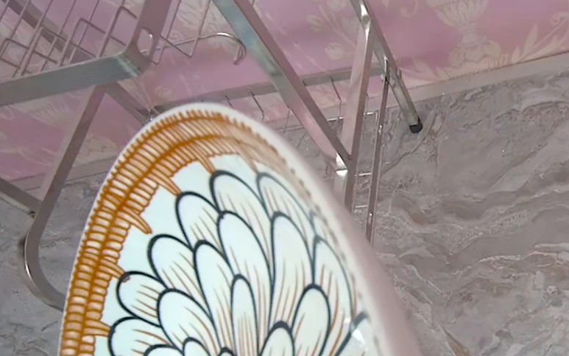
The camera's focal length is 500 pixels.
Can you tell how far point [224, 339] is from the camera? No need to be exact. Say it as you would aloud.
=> seventeen centimetres
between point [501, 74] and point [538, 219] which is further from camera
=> point [501, 74]
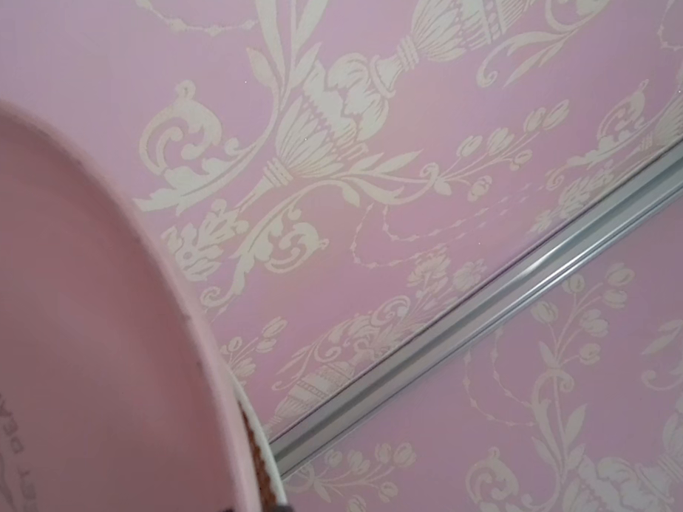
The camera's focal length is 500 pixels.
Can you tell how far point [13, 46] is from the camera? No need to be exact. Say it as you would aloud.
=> nineteen centimetres
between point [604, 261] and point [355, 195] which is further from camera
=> point [604, 261]
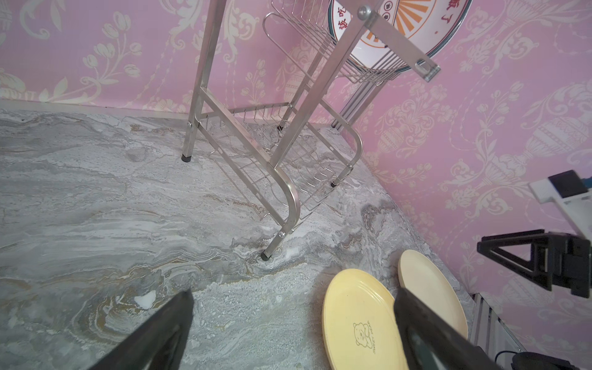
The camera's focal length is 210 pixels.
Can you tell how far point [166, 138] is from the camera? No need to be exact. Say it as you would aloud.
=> forty centimetres
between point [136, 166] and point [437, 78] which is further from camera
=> point [437, 78]
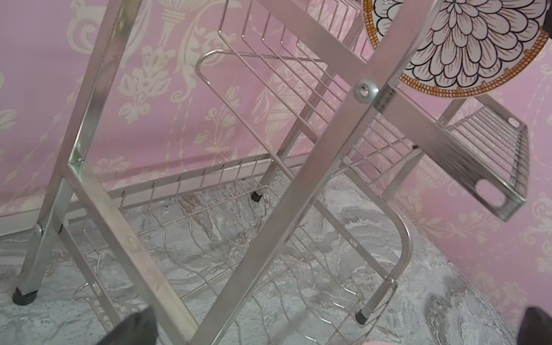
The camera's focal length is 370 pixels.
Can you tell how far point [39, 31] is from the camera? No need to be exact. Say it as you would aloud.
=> thirty-two centimetres
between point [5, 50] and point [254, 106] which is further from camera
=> point [254, 106]
